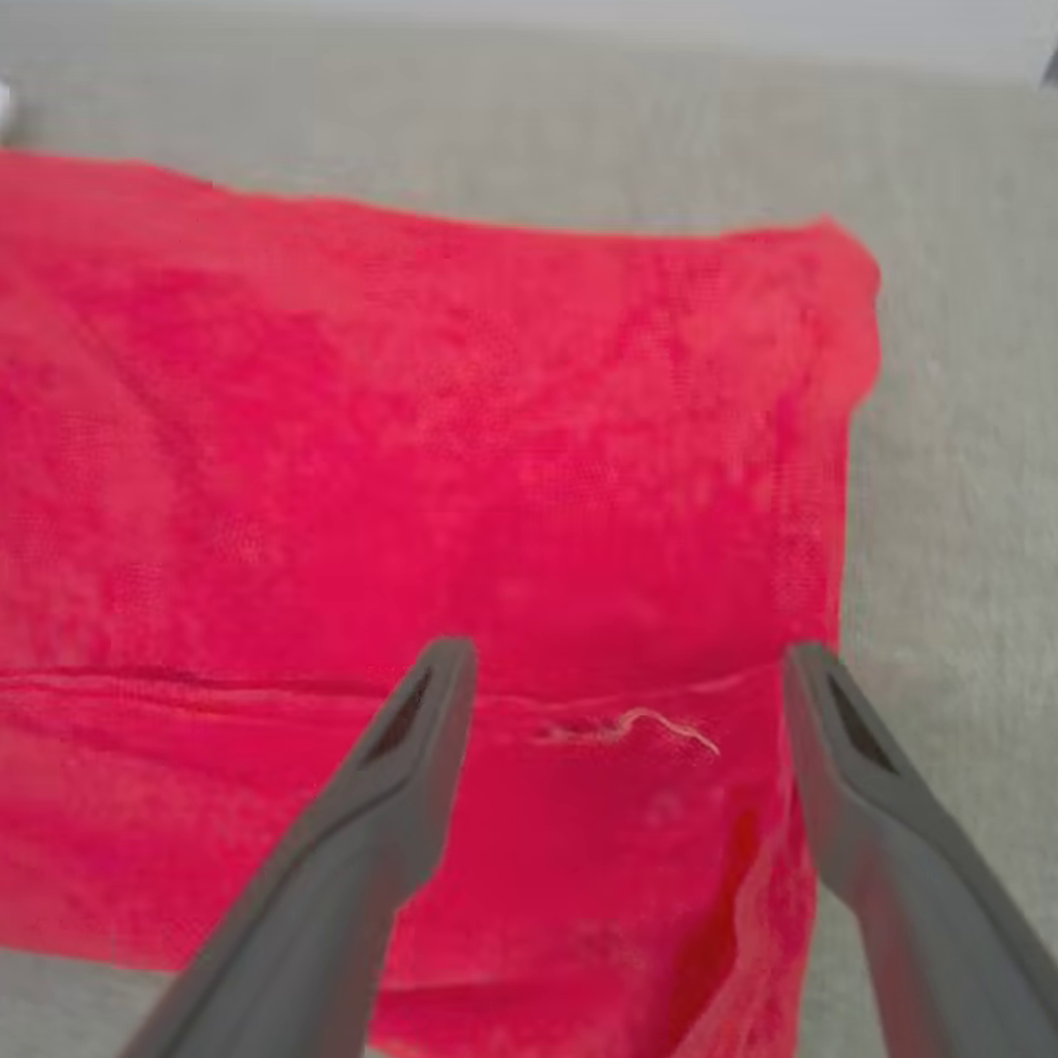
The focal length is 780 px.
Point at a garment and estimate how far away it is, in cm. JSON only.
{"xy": [149, 440], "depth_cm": 19.9}
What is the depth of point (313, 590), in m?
0.194
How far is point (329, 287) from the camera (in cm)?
21.2
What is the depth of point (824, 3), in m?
0.410
